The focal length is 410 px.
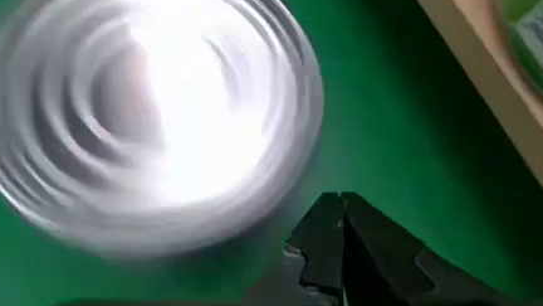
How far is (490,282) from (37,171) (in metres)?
0.133

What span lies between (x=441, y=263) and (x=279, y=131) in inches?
1.90

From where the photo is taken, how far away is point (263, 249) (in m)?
0.125

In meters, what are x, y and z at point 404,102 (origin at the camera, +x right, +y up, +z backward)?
(0.049, 0.018, -0.146)

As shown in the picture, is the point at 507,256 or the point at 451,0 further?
the point at 507,256

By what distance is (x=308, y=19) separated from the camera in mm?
153

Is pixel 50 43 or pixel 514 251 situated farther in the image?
pixel 514 251

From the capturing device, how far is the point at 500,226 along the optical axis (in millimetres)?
135

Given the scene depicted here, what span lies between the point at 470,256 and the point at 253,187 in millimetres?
83

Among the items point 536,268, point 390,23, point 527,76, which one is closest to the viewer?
point 527,76

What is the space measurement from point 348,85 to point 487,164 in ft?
0.188

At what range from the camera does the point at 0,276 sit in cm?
11.7

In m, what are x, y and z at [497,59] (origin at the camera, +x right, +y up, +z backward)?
(0.057, 0.023, -0.098)

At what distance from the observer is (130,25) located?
0.103m

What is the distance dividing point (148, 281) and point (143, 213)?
3.7 cm

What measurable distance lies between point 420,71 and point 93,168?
4.61 inches

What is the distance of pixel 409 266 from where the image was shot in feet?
0.214

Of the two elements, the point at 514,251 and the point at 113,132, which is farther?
the point at 514,251

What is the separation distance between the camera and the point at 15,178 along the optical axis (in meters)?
0.091

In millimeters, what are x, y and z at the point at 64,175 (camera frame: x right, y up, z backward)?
(-45, -5, -92)

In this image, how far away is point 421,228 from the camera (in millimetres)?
133

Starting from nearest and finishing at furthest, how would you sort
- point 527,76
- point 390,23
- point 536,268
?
point 527,76 → point 536,268 → point 390,23

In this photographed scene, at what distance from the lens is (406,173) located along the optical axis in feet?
0.453
